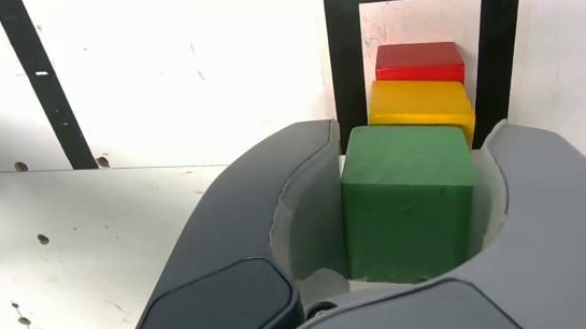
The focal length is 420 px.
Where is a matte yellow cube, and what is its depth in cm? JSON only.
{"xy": [397, 102], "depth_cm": 17.4}
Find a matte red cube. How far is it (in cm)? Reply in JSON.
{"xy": [428, 60], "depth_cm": 19.5}
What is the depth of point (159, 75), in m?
0.248
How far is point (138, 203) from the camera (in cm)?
29.9
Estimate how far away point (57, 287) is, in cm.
35.5
